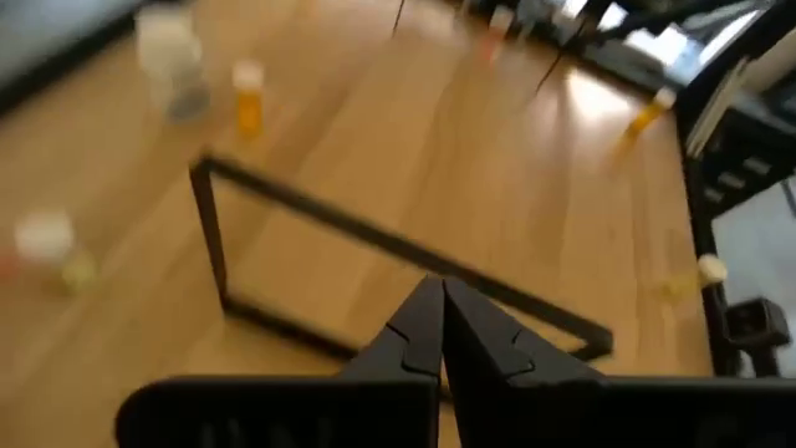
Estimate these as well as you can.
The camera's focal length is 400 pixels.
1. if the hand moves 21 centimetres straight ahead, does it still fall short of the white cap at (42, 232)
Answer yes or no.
no
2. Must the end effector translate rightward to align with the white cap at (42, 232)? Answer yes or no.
no
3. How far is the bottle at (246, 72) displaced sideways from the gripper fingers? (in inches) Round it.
Estimate: 6 inches to the left.
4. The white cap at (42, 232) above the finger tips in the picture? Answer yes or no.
Yes.
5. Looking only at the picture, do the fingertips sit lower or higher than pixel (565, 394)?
In the picture, the fingertips appear higher than pixel (565, 394).
